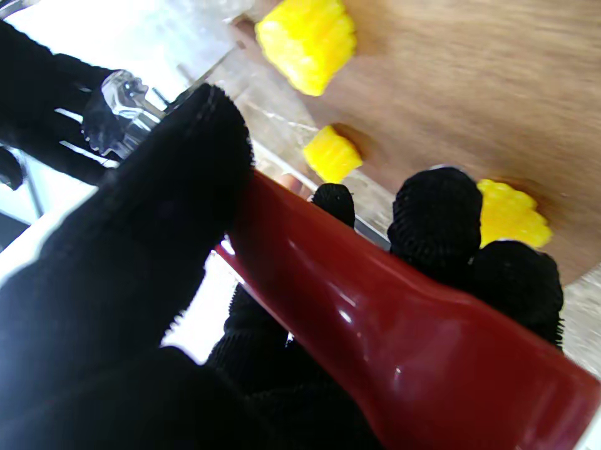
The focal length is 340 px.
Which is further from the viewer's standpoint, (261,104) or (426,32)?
(261,104)

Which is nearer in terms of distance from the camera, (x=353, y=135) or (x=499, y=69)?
(x=499, y=69)

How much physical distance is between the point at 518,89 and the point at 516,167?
0.05 m

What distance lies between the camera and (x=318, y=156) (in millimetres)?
297

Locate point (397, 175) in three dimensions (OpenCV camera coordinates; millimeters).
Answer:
(80, -41, 283)

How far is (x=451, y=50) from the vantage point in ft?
0.48

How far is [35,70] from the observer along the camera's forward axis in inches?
10.49

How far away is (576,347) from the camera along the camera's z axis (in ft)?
1.02

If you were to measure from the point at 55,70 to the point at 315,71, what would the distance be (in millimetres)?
227

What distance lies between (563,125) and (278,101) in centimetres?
32.6

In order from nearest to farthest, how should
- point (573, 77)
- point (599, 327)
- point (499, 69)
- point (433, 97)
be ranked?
1. point (573, 77)
2. point (499, 69)
3. point (433, 97)
4. point (599, 327)

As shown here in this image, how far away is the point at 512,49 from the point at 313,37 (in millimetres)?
93

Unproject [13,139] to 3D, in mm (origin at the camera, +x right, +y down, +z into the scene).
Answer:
(-223, -66, 262)

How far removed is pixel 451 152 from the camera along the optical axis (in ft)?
0.67

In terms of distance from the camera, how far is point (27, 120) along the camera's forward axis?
0.865 ft

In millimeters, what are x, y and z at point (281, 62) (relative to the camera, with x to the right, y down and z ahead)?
(-11, -94, 199)

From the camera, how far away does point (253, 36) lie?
0.982 ft

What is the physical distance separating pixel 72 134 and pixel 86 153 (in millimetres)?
17

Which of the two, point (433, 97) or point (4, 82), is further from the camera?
point (4, 82)

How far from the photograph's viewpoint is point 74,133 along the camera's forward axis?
27.3 cm

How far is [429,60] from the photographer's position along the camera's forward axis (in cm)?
16.0

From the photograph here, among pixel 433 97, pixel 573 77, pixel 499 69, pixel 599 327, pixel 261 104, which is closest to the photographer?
pixel 573 77

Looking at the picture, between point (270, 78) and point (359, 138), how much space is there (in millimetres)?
146
